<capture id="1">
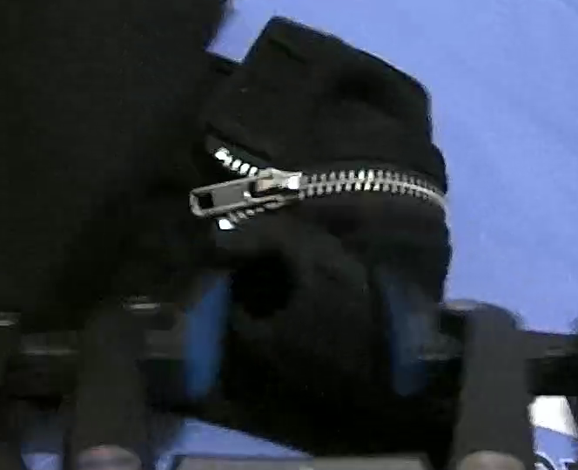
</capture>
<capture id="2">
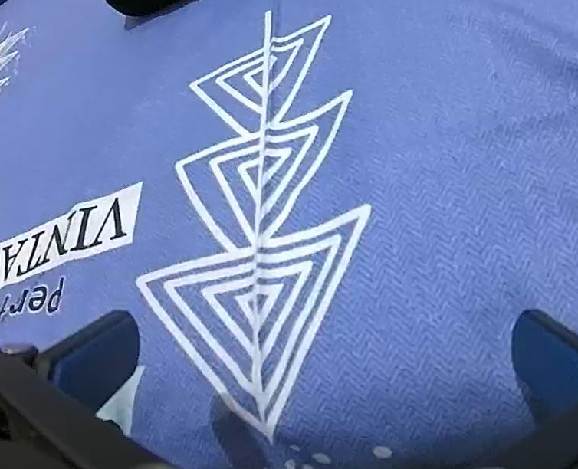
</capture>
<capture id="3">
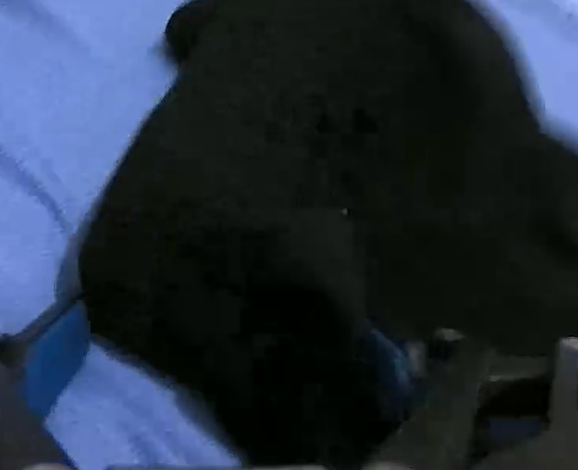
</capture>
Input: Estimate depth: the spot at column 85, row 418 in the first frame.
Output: Maybe 68 millimetres.
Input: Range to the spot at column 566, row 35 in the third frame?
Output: Close to 428 millimetres.
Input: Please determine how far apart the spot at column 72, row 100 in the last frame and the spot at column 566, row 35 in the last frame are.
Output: ~414 millimetres
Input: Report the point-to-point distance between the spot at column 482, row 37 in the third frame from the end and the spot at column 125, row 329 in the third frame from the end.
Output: It comes to 213 millimetres.
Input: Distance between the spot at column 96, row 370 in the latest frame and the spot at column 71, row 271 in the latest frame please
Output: They're about 28 millimetres apart.
